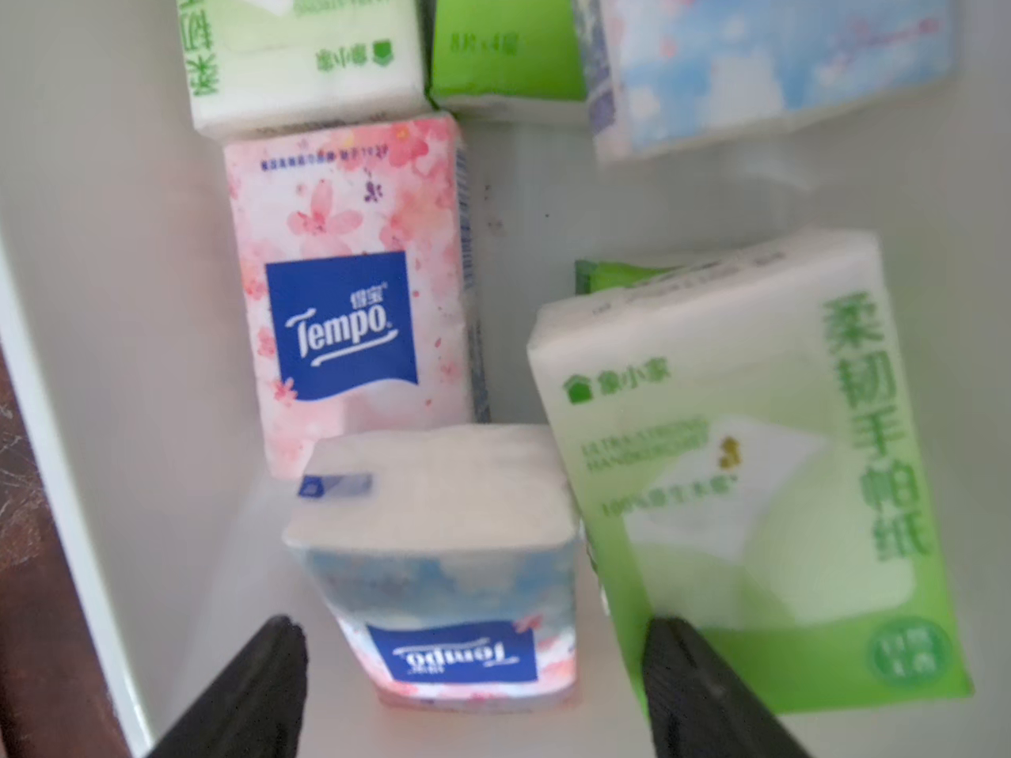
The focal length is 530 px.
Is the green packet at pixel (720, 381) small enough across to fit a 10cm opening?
yep
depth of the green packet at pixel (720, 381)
3.2in
